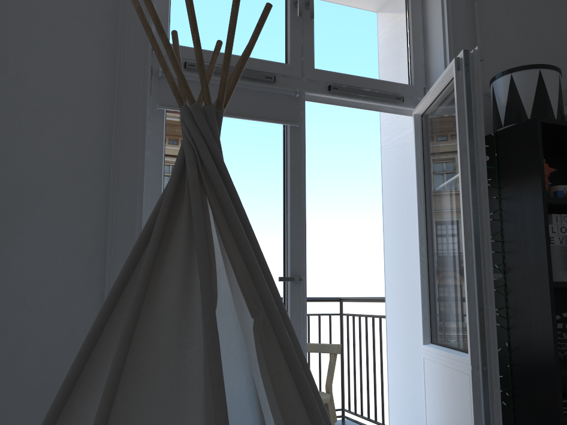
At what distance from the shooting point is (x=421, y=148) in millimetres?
2333

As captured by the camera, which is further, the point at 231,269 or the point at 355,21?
the point at 355,21

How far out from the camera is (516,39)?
254 cm

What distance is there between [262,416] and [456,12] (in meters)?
1.93

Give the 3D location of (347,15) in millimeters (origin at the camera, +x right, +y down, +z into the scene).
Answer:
(286, -877, 2366)

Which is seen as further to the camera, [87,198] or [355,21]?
[355,21]

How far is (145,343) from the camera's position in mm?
992

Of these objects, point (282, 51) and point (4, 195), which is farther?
point (282, 51)

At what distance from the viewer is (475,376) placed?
168 centimetres

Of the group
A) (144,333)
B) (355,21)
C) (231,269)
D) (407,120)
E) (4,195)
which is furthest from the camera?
(407,120)

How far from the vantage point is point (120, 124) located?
175 cm

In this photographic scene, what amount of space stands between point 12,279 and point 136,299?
2.70 ft

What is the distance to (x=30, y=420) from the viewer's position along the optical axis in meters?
1.56

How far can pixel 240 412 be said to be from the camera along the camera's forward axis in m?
1.32

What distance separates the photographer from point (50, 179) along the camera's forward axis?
5.51ft

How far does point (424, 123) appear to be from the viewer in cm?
231

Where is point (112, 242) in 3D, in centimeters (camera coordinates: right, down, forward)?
(-54, 10, 168)

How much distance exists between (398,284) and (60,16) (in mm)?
1822

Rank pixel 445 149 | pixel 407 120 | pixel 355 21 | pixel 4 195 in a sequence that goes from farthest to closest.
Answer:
pixel 407 120 > pixel 355 21 > pixel 445 149 > pixel 4 195

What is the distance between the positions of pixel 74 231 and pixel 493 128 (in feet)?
5.49

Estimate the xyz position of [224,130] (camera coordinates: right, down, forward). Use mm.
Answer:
(-230, -318, 2067)

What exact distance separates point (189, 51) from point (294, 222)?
777 mm
